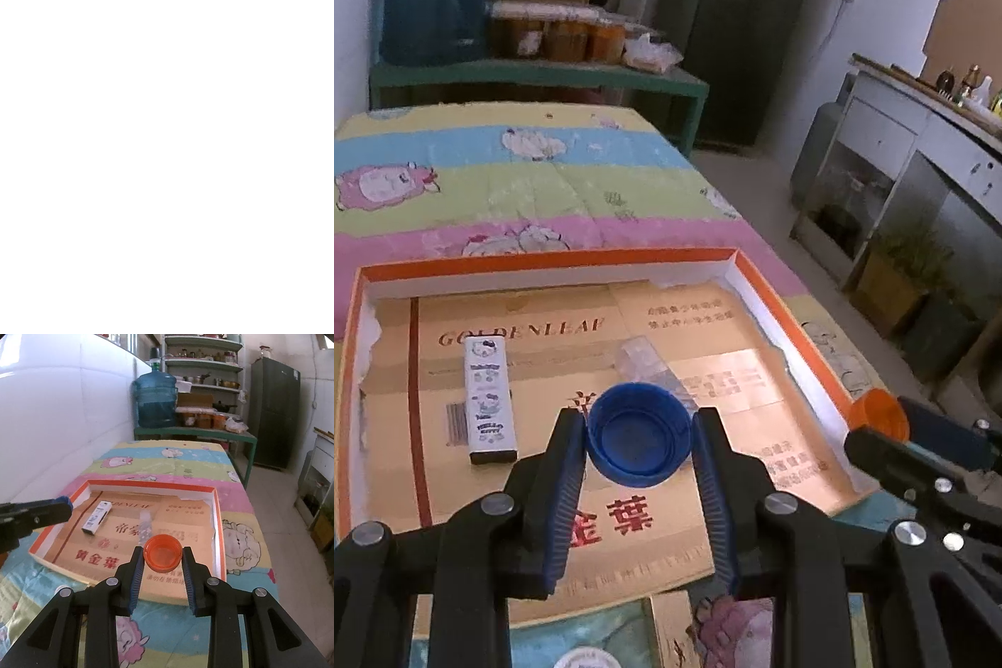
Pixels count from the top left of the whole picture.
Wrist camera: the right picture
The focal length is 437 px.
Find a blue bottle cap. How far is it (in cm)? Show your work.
Location: (639, 434)
Opposite edges: (639, 382), (639, 489)
Size in the image = 489 - 382 = 107 px
Real size ≈ 3.1 cm
Depth = focal length · real size / size in the image = 437 · 3.1 / 107 = 12.7 cm
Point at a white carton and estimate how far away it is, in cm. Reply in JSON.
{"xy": [488, 401], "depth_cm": 21.8}
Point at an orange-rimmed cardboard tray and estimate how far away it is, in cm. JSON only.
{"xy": [533, 264], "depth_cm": 30.0}
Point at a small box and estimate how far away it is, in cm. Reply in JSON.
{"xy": [678, 650], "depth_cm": 14.5}
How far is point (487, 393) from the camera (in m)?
0.221
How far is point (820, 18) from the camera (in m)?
1.739
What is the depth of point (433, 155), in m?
0.451
